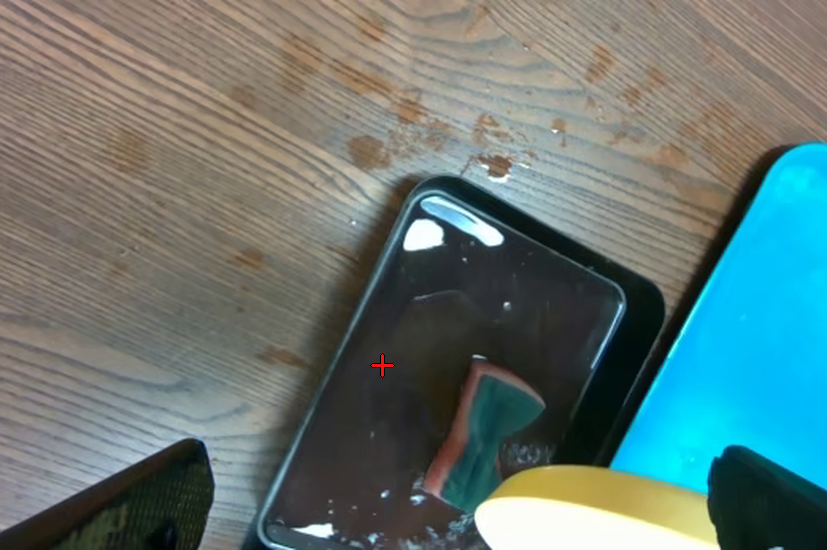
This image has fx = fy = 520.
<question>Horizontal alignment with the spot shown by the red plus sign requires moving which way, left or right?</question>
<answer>left</answer>
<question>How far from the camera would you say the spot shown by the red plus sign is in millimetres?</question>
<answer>It's roughly 333 millimetres from the lens.</answer>
